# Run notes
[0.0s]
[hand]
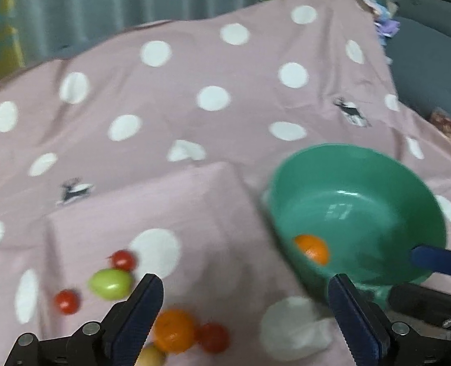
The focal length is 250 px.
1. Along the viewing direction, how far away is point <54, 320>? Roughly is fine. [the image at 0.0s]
207 millimeters
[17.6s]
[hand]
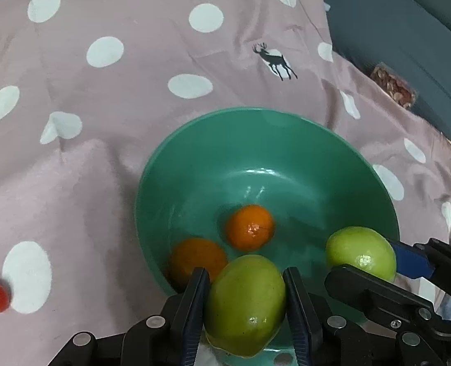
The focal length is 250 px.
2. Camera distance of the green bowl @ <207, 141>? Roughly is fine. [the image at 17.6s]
230 millimeters
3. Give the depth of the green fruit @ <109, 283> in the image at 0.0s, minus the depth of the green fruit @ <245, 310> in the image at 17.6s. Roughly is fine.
145 millimeters
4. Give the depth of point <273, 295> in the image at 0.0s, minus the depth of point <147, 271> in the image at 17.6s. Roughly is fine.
45 millimeters
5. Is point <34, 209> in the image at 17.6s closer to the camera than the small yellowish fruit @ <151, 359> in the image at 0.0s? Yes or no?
no
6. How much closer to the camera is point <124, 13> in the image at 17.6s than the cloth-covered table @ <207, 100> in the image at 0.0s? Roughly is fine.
163 millimeters
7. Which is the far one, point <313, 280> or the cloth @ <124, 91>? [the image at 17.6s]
the cloth @ <124, 91>
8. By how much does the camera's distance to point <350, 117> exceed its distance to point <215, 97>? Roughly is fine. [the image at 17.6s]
65 millimeters
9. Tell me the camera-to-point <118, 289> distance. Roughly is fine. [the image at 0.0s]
230 millimeters
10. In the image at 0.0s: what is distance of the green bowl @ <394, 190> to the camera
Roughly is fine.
287 millimeters
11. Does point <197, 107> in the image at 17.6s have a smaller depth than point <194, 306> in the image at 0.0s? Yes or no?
no
